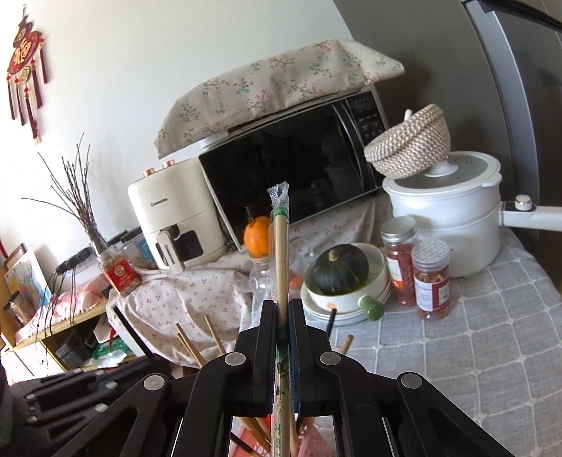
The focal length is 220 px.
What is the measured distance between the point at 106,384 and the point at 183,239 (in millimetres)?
577

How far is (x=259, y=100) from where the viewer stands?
0.506 metres

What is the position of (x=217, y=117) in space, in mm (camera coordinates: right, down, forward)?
(-137, -254, 500)

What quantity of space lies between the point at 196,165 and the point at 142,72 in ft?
1.630

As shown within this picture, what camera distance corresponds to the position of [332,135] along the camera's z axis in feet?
1.892

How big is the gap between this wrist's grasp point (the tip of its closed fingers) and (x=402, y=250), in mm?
293

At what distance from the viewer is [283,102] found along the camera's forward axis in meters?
0.524

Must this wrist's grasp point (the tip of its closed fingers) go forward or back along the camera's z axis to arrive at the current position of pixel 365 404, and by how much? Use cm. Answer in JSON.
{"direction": "back", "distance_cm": 7.2}

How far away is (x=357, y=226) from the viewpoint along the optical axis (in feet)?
2.269

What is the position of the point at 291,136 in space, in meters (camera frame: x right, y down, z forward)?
(0.022, -0.229, 0.565)

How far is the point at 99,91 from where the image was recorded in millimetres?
708

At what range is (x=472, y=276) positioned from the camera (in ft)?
1.234

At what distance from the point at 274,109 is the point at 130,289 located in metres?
0.661

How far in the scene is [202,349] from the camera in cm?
70.2

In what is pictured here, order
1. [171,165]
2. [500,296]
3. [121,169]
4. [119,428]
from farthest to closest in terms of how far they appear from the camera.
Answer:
[121,169], [171,165], [500,296], [119,428]

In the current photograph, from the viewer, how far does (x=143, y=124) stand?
78.2 centimetres

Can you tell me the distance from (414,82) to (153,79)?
87.6 centimetres

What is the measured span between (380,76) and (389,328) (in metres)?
0.536

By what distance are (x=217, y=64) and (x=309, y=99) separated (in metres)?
0.472

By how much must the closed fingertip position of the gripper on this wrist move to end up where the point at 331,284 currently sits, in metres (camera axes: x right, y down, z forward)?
(0.081, 0.043, 0.291)

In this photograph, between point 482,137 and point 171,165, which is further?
point 171,165

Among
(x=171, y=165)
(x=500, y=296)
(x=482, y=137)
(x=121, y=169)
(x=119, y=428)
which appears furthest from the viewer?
(x=121, y=169)

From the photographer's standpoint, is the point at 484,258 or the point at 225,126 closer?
the point at 484,258

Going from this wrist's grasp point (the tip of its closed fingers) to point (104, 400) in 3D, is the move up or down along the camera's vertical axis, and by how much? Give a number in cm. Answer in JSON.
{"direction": "down", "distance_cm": 5.6}

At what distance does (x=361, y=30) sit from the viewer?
0.651 m

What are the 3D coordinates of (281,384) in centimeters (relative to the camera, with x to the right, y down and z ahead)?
(0.0, 6.3, 9.9)
